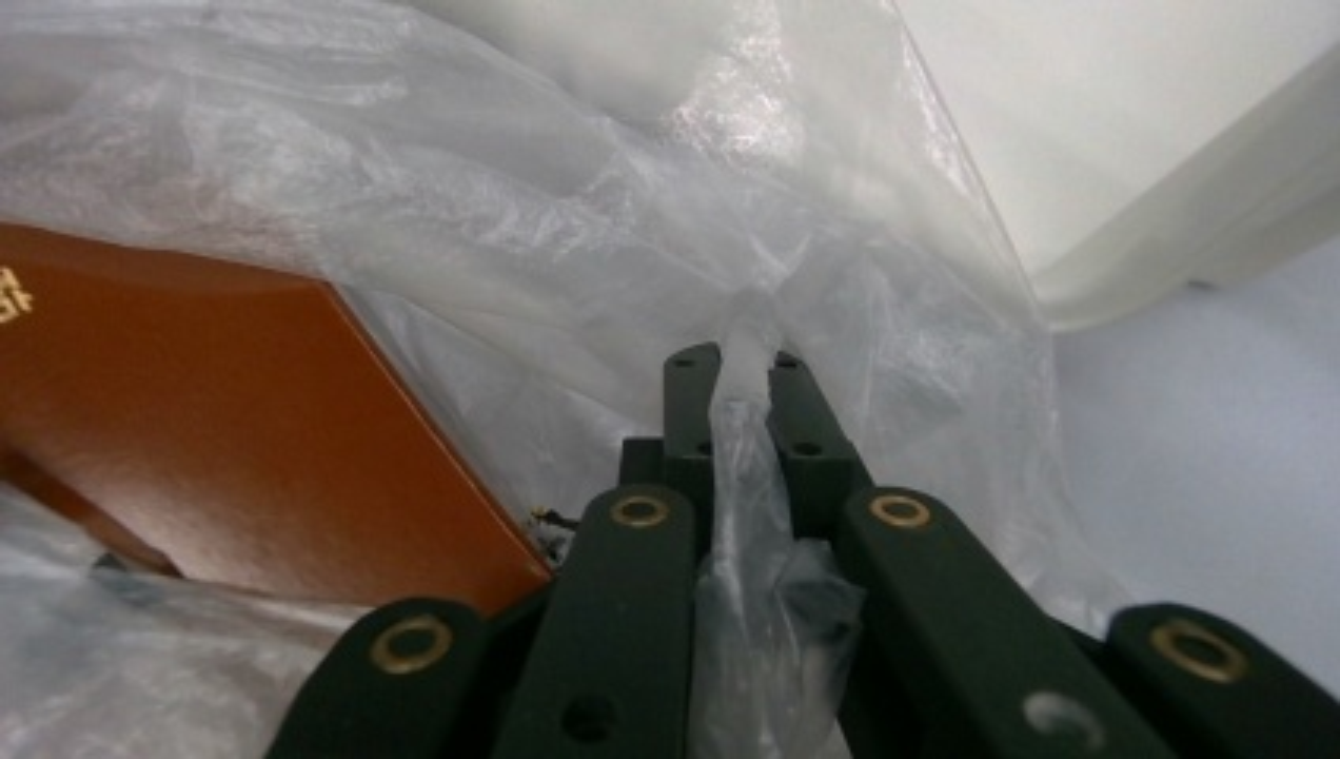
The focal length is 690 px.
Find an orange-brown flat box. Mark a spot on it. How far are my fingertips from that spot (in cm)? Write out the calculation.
Where the fingertips would meet: at (723, 419), depth ~ 11.2 cm
Orange-brown flat box: at (238, 441), depth ~ 10.0 cm
Forward = object depth - fingertip depth = 10.0 - 11.2 = -1.2 cm
Right of the fingertips ~ -7.2 cm
Down from the fingertips ~ 0.3 cm
Straight-line distance = sqrt(forward**2 + right**2 + down**2) = sqrt((-1.2)**2 + (-7.2)**2 + 0.3**2) = 7.3 cm
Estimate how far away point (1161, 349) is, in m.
0.126
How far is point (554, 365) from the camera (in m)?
0.110
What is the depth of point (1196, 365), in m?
0.125
